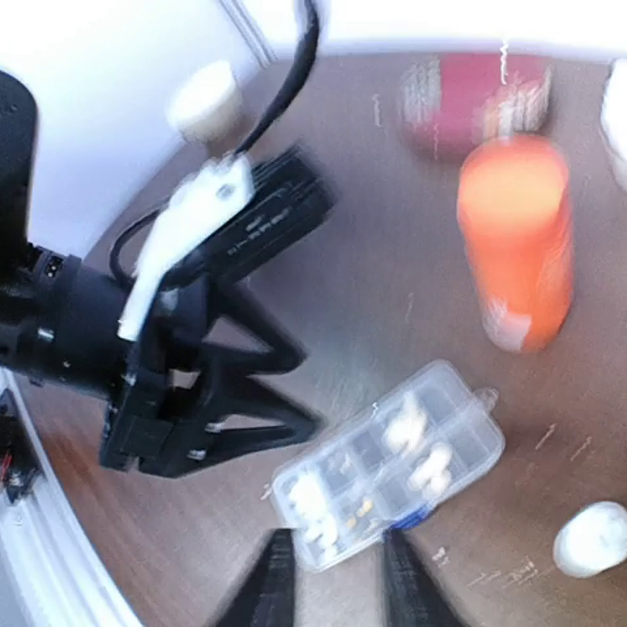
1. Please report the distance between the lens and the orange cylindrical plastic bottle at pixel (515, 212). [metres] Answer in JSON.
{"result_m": 0.180}
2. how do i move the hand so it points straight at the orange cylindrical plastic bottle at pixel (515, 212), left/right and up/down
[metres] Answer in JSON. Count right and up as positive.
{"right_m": 0.078, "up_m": 0.054}
